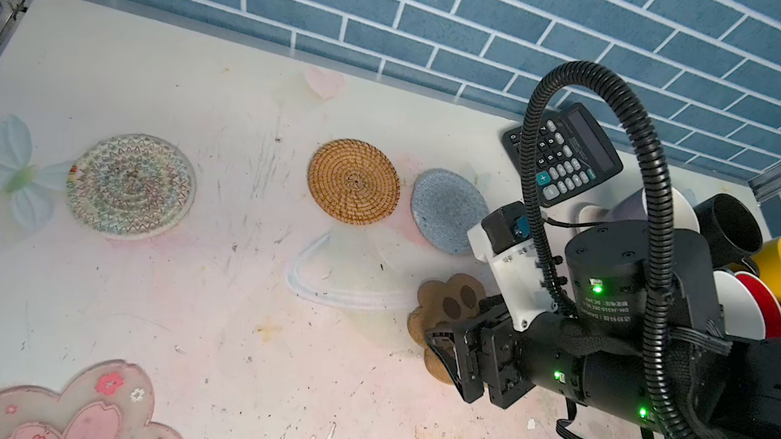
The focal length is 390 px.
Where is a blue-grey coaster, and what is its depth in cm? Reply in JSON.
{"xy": [449, 206], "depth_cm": 48.9}
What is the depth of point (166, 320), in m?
0.343
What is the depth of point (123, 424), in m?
0.305
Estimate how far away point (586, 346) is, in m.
0.234
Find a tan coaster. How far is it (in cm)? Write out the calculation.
Location: (352, 177)
Endpoints: (308, 182), (398, 182)
Size in pixels = 398 - 308 = 90 px
Actual size ~ 10.7 cm
Distance from the camera = focal length * actual size / size in pixels = 390 * 10.7 / 90 = 46.4 cm
